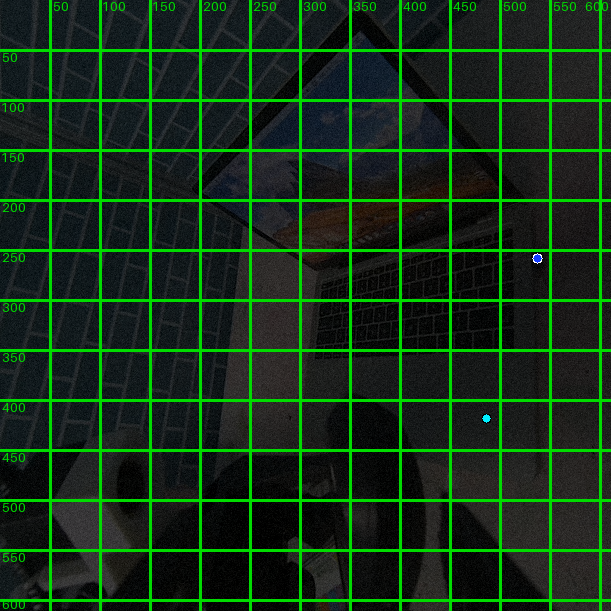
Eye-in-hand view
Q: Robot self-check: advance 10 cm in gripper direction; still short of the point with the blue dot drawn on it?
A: yes
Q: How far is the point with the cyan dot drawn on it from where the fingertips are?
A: roughly 28.0 cm
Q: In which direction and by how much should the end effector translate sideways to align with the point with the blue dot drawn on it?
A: 18.8 cm to the right
